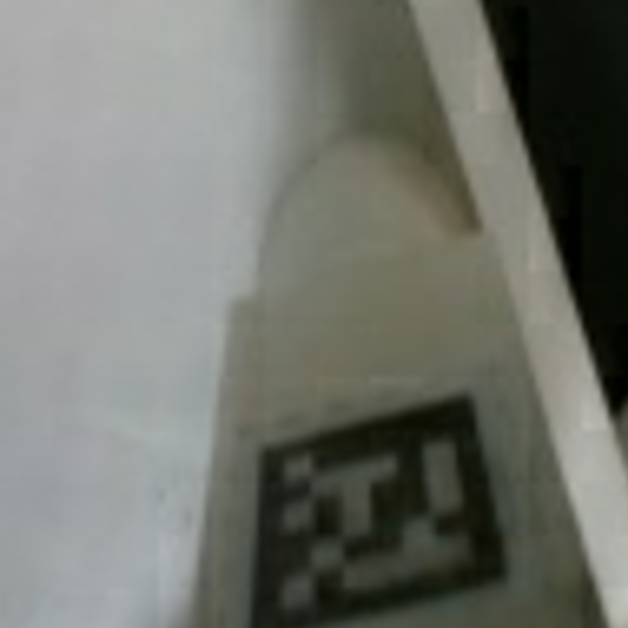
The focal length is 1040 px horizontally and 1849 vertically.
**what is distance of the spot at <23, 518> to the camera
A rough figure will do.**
152mm.

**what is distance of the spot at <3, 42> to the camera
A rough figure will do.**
139mm.

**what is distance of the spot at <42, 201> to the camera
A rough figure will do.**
143mm.

